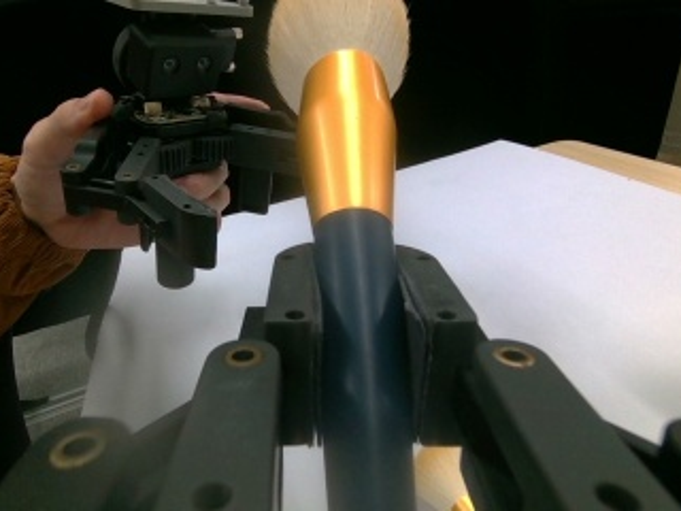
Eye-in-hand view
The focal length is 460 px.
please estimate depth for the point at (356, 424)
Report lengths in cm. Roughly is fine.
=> 7cm
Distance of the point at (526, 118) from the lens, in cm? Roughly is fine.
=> 104cm
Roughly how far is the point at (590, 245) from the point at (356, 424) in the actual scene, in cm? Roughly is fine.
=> 35cm
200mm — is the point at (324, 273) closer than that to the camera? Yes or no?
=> yes
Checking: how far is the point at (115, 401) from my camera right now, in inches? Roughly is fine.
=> 11in
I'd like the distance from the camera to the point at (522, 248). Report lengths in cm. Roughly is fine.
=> 38cm
